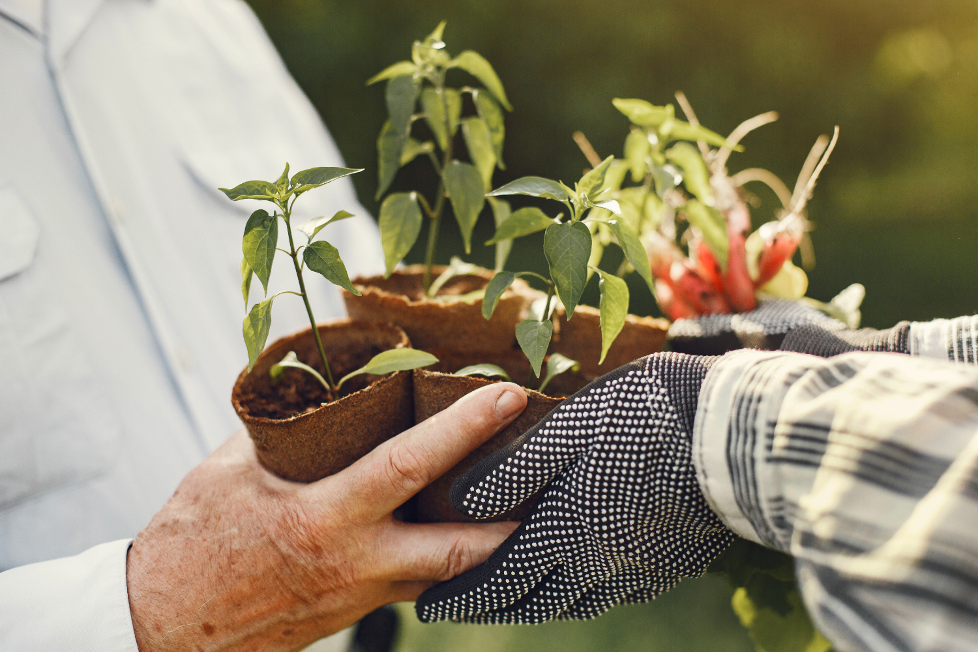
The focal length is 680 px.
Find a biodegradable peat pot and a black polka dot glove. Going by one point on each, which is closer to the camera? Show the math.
Biodegradable peat pot: pixel (441, 312), depth ≈ 33.1 cm
Black polka dot glove: pixel (592, 503), depth ≈ 26.8 cm
Comparison: 26.8 < 33.1
Answer: black polka dot glove
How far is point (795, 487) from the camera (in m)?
0.218
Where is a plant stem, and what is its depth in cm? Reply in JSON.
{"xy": [441, 193], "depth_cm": 35.1}
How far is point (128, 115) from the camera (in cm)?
51.2
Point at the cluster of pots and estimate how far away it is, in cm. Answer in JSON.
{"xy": [414, 395], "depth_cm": 31.8}
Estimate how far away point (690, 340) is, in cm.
34.3
